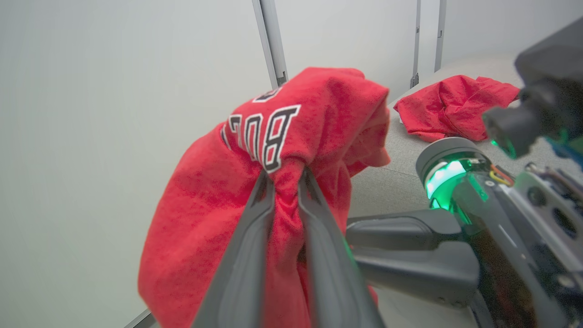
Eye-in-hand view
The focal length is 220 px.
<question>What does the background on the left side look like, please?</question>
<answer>A plain, pale grey-white wall or panel</answer>
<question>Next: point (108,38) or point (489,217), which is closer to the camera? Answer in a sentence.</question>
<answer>Of point (489,217) and point (108,38), the one nearer the lens is point (489,217).</answer>
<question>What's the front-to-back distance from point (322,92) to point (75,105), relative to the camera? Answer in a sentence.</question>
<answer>From the camera, point (75,105) is more distant than point (322,92) by 11.9 in.</answer>
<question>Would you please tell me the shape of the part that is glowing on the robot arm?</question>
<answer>A curved band or ring</answer>
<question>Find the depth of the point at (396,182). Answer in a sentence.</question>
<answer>Along the camera's viewing axis, the point at (396,182) is 16.9 in out.</answer>
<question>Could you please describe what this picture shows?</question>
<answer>A robot gripper holds up a piece of red fabric with white lettering, while more red fabric lies on a pale surface behind a robot arm with a glowing green light.</answer>
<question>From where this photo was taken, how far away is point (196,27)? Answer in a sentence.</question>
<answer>The range from the camera to point (196,27) is 19.7 in.</answer>
